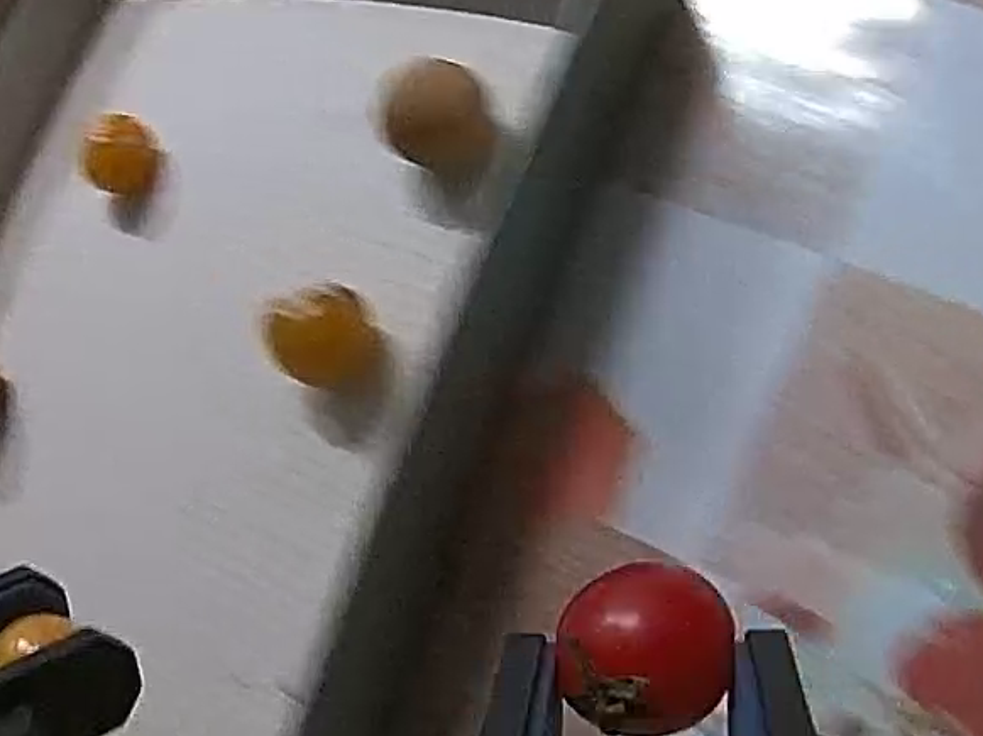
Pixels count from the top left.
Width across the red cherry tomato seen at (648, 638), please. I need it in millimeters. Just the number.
20
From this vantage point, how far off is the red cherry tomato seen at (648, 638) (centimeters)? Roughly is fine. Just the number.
11
